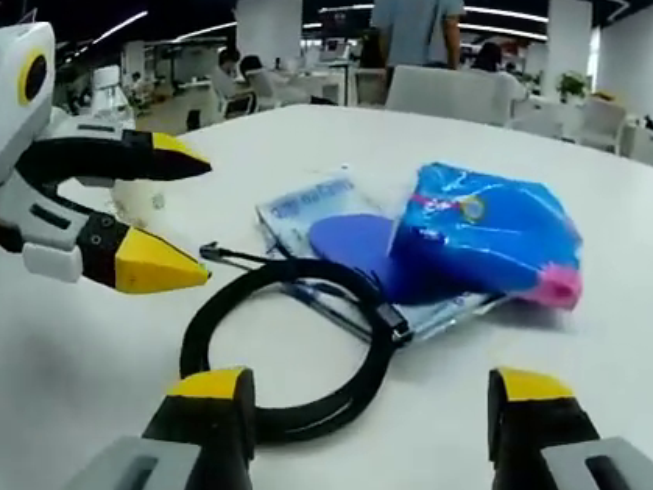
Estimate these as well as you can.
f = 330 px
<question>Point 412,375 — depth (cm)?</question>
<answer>19.3 cm</answer>
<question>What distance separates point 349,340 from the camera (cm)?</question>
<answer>22.0 cm</answer>
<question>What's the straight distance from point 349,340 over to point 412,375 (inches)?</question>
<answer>1.9 in</answer>
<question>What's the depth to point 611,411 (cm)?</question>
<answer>13.5 cm</answer>
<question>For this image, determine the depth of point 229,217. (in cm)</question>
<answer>39.5 cm</answer>
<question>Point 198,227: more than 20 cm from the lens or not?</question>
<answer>yes</answer>
